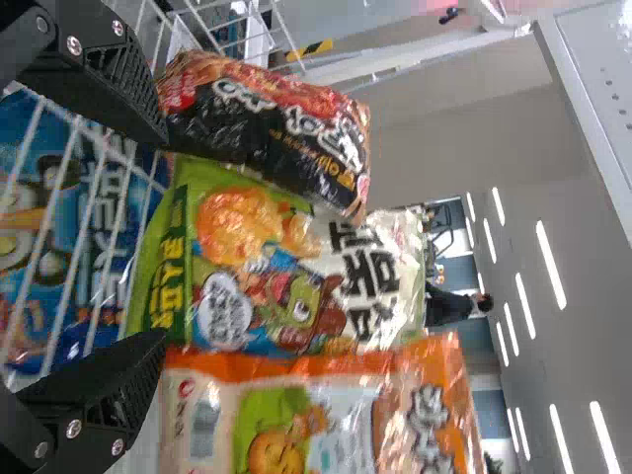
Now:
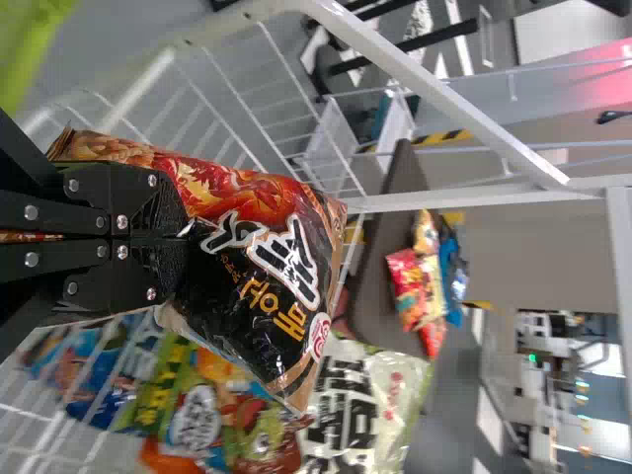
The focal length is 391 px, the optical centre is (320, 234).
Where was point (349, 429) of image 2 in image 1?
[377, 278]
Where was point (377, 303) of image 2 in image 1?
hidden
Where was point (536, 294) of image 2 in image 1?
[409, 191]
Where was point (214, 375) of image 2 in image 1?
[228, 260]
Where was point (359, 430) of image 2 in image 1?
[385, 277]
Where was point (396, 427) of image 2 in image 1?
[412, 268]
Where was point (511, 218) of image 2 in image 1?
[383, 122]
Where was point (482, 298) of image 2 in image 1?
hidden
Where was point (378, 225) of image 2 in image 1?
hidden
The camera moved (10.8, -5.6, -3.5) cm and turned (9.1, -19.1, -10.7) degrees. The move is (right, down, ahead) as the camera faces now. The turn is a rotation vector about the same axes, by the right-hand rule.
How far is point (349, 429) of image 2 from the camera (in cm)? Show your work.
In image 1: (377, 278)
Lens distortion: small
With the camera's turn undone = (377, 278) rotated by (-9.1, 19.1, 10.7) degrees = (509, 376)
Parallax in x = 509 − 349 = 160 px
Pixels from centre = 509 − 320 = 189 px
Depth = (focal length × move right − pixels from centre × move ahead) ÷ parallax = (391 × 10.8 − 189 × (-3.5)) ÷ 160 = (4222.8 − (-661.5)) ÷ 160 = 4884.3 ÷ 160 = 30.5 cm
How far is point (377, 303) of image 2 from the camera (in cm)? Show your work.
In image 1: hidden, so can't triangulate
Estimated depth ≈ 113.0 cm
